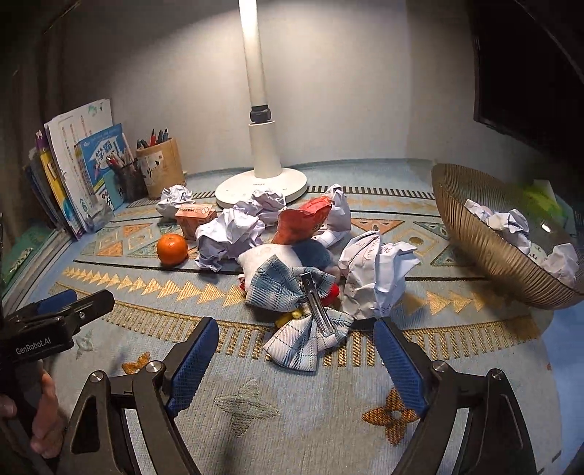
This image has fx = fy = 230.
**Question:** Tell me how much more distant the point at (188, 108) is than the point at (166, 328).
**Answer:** 200 millimeters.

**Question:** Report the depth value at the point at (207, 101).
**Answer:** 370 millimeters.

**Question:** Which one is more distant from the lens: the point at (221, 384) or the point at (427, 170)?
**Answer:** The point at (427, 170).

